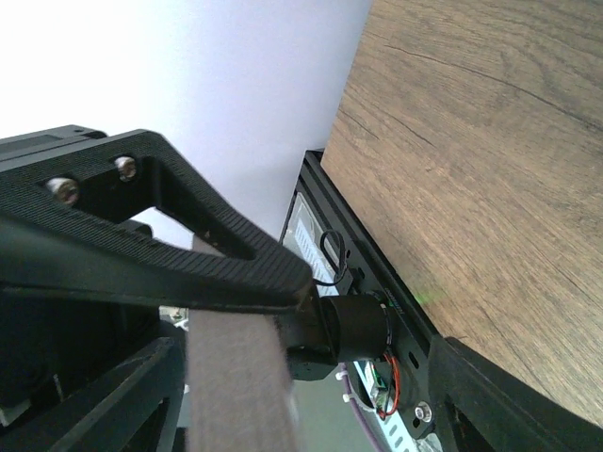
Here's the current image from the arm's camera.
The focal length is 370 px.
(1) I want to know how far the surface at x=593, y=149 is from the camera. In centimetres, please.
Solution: Roughly 20.1 cm
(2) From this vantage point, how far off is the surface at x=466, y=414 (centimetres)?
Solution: Roughly 7.4 cm
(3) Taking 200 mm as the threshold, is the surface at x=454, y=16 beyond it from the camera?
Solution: Yes
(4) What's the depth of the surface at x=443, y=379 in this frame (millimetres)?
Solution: Roughly 84 mm
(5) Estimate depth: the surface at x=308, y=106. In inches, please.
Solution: Roughly 21.1 in
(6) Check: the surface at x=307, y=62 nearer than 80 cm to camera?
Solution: Yes
